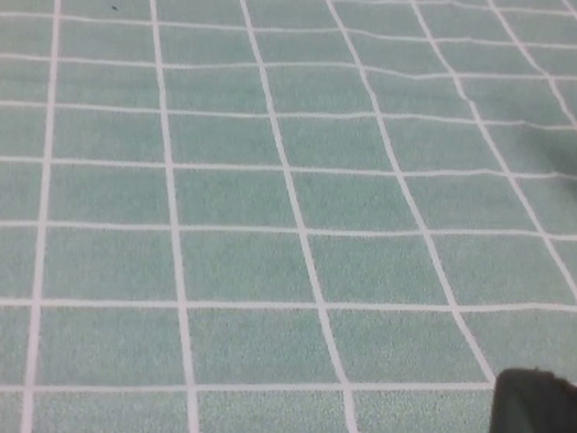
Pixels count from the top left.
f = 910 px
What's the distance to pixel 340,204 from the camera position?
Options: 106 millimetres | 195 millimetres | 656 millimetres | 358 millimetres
358 millimetres
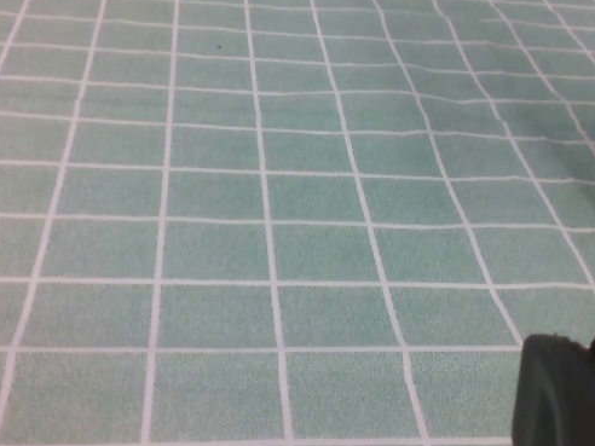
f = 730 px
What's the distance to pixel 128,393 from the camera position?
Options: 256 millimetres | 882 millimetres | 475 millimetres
256 millimetres
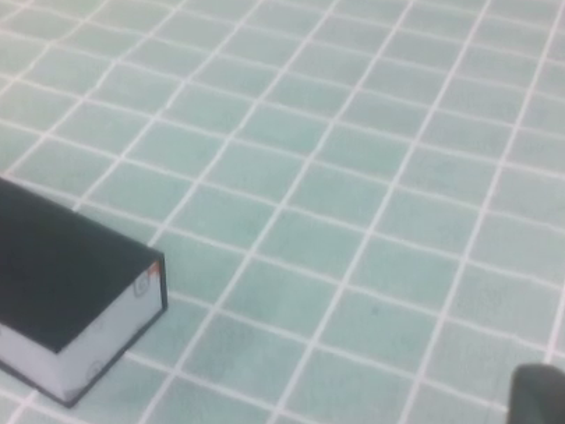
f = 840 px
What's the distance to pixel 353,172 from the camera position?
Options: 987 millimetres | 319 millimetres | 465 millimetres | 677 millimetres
465 millimetres
